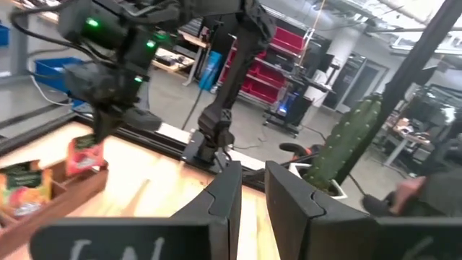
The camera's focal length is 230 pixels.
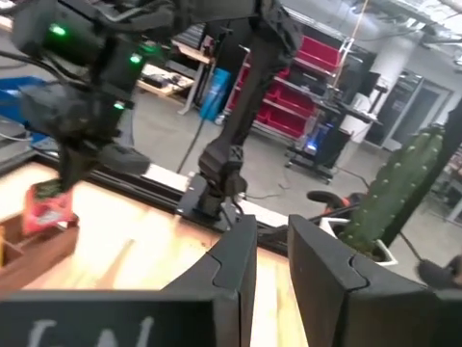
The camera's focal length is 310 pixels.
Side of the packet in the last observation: left.
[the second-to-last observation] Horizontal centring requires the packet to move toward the right.
